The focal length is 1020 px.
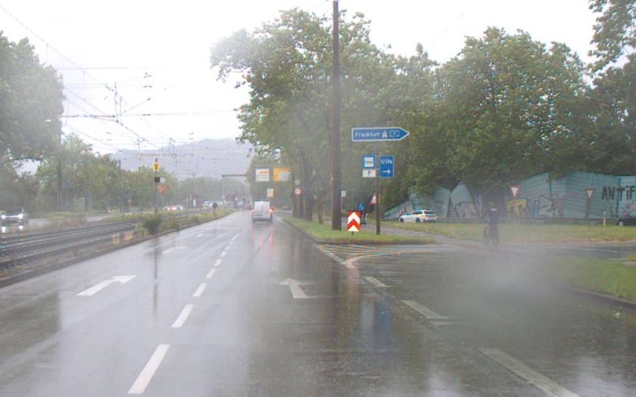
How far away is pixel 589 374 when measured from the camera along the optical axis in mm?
9835

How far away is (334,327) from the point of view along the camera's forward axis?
44.8m

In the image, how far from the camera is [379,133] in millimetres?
44891

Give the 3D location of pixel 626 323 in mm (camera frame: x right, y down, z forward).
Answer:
(5048, 1946, 17039)

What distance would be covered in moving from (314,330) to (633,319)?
93.5 ft

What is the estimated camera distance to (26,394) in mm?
8158

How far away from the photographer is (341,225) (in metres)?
41.6

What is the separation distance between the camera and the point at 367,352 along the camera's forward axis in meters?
44.8

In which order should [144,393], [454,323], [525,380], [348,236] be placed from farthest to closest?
1. [454,323]
2. [348,236]
3. [525,380]
4. [144,393]

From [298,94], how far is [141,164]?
35.8 feet

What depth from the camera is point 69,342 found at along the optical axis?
11.2 m

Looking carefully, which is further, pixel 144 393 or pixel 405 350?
pixel 405 350

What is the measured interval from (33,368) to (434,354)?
36425 millimetres

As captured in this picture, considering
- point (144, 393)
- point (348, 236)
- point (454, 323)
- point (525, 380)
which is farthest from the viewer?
point (454, 323)

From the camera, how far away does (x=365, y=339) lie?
147 ft

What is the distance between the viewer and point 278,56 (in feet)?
190

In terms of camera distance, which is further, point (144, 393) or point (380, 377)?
point (380, 377)

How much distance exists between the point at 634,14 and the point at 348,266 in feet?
54.3

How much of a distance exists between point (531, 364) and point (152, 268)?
1656 inches

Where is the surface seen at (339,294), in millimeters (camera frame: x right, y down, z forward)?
(940, 4000, 44764)

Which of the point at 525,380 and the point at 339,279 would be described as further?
the point at 339,279

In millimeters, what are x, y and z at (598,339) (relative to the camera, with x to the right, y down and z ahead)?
(3302, 1587, 12218)

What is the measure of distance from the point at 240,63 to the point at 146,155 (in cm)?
1180
